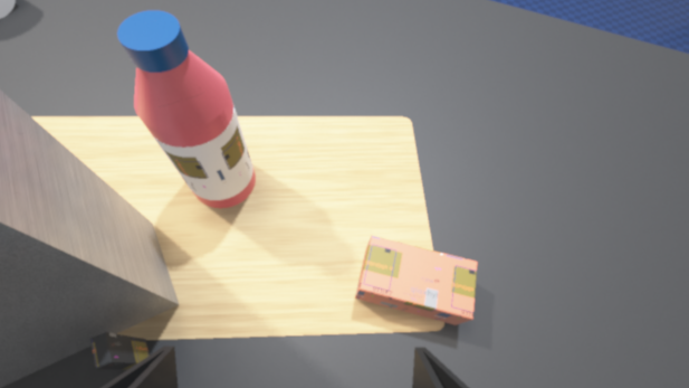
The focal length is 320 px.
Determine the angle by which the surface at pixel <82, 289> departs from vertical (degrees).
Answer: 0
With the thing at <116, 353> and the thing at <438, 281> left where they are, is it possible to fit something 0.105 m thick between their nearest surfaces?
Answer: Yes.
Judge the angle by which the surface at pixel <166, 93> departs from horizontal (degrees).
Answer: 61
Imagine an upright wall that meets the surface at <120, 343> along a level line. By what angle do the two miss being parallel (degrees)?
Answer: 0
